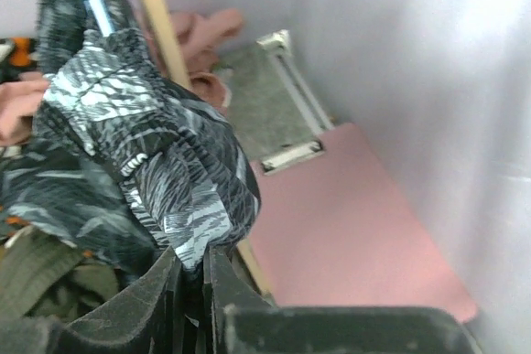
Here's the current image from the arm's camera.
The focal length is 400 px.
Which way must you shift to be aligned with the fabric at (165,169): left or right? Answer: left
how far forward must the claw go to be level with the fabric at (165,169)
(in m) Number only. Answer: 0.019
